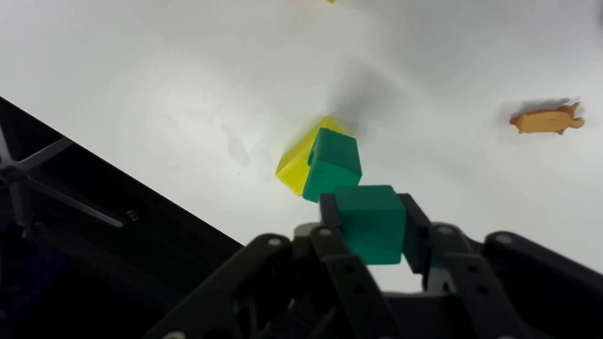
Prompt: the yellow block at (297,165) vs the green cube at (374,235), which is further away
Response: The yellow block

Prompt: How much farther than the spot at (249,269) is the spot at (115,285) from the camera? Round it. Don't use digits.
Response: One hundred thirty centimetres

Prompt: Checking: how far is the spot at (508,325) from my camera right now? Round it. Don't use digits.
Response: Seven centimetres

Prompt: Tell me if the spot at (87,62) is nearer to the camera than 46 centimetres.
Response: Yes

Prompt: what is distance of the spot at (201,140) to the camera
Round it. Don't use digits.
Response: Thirty centimetres

